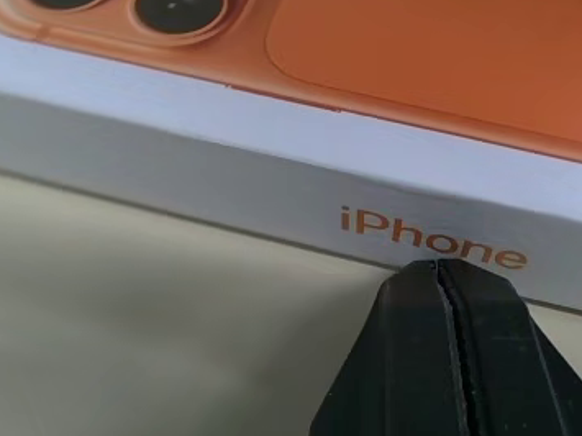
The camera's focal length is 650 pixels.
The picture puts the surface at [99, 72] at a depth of 10 centimetres.
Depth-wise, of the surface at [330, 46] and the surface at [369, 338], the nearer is the surface at [369, 338].
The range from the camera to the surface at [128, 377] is 10 centimetres.
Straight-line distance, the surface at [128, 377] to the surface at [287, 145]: 4 centimetres.
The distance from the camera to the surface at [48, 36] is 10 centimetres.
